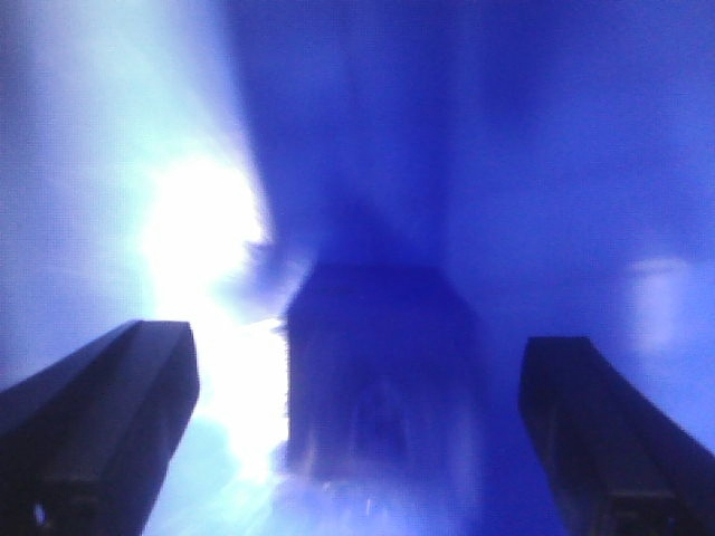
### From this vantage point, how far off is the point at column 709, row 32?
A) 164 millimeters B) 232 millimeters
A)

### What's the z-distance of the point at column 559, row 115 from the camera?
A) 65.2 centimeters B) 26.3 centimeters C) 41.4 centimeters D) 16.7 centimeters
D)

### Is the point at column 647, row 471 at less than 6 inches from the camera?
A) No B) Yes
B)

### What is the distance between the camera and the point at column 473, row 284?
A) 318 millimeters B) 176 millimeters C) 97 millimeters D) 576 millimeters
B)

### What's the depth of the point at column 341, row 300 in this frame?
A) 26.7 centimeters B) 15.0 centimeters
B)

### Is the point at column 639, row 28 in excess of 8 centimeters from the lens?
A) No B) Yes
B)

